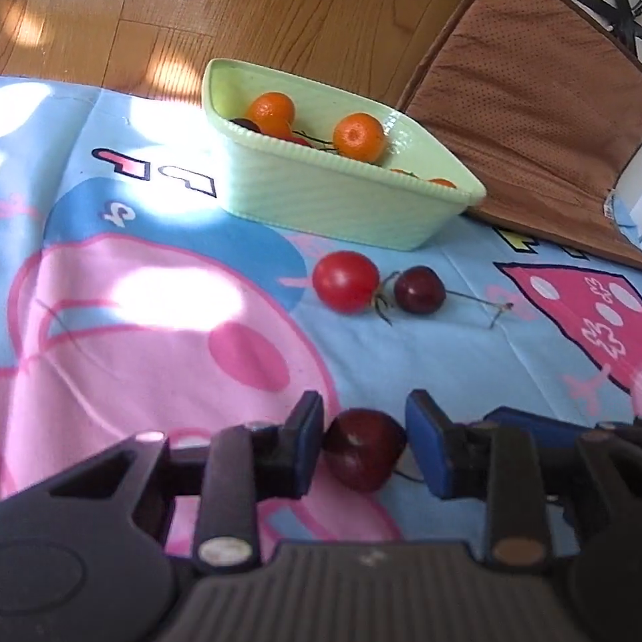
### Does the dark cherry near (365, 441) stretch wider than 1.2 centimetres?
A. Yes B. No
A.

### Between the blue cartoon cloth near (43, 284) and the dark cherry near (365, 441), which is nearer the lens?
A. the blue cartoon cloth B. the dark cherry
B.

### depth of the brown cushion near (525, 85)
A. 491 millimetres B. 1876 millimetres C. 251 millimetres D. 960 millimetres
A.

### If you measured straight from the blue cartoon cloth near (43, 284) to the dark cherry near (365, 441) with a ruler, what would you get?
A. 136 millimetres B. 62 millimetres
A.

